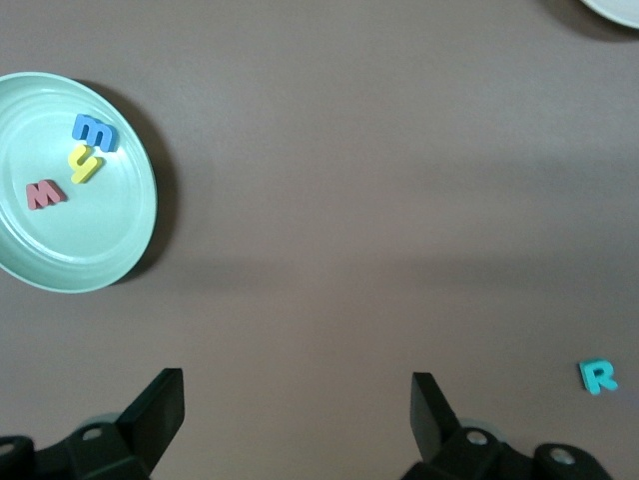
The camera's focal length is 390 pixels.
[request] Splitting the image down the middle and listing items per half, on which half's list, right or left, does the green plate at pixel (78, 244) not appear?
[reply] right
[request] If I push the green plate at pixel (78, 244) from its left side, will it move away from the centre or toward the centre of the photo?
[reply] toward the centre
